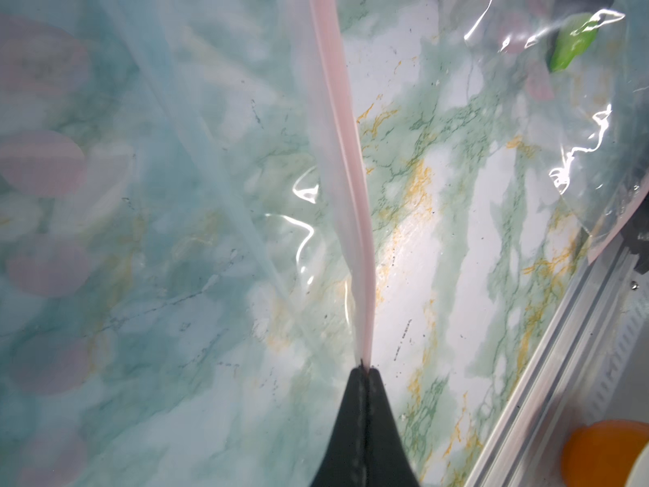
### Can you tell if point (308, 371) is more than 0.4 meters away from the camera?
nope

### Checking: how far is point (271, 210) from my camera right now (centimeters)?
about 16.2 centimeters

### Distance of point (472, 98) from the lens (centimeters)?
about 19.1 centimeters

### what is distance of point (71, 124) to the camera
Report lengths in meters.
about 0.138 meters

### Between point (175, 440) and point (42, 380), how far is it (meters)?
about 0.064 meters

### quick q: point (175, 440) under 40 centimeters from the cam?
yep

